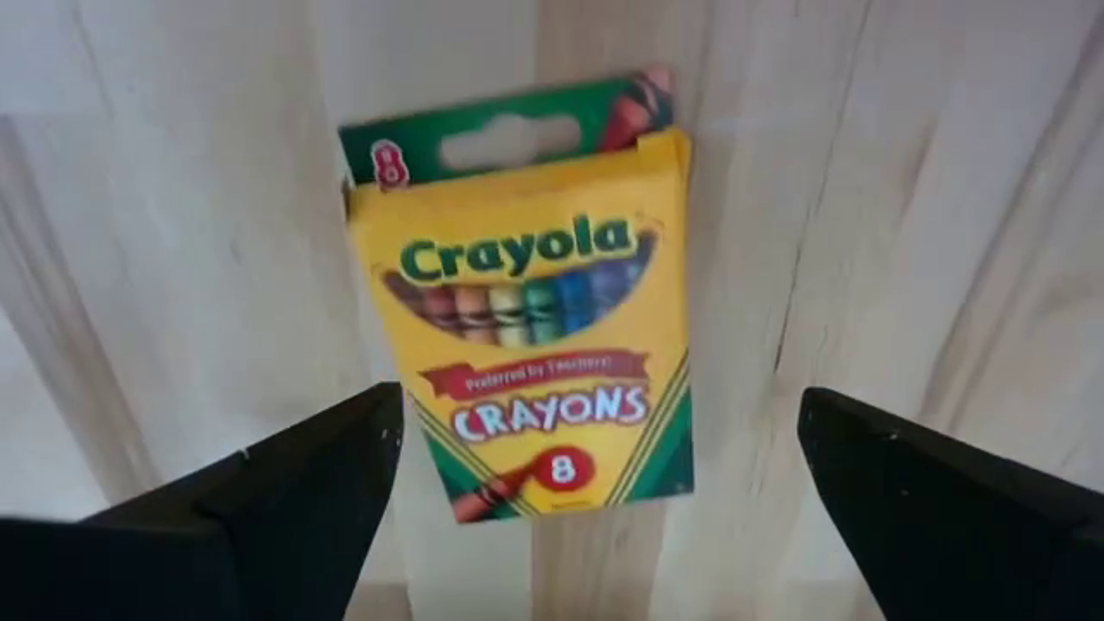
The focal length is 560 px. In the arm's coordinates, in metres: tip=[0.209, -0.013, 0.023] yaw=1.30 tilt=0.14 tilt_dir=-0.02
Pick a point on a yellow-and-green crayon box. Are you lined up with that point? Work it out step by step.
Yellow-and-green crayon box: pixel (526, 294)
Spot straight below the gripper: (593, 335)
Offset right in the picture ≈ -0.016 m
Offset up in the picture ≈ 0.011 m
Picture right, in the arm's axes = (cos(yaw), sin(yaw)) = (cos(1.30), sin(1.30)) = (0.267, 0.964)
Picture up, in the arm's axes = (-sin(yaw), cos(yaw)) = (-0.964, 0.267)
Move = offset right × picture right + offset up × picture up = -0.016 × (0.267, 0.964) + 0.011 × (-0.964, 0.267) = (-0.015, -0.012) m
Goal = tip + move = (0.209, -0.013) + (-0.015, -0.012) = (0.194, -0.025) m
Length of the move = √((-0.015)² + (-0.012)²) = 0.019 m
Lined up (within 0.02 m)? 0.019 < 0.02, so yes
